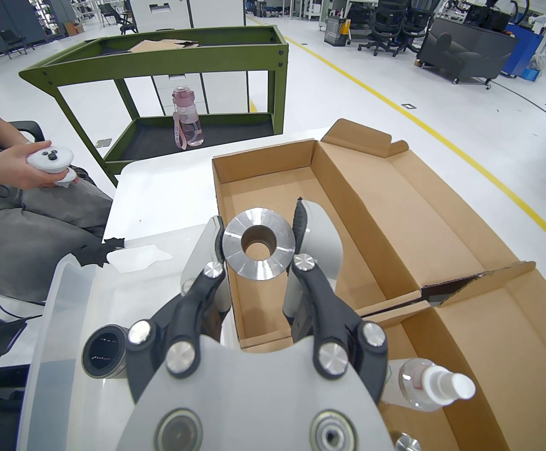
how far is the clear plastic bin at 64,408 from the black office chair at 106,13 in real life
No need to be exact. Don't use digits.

seven hundred thirty-eight centimetres

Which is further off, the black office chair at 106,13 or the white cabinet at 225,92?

the black office chair

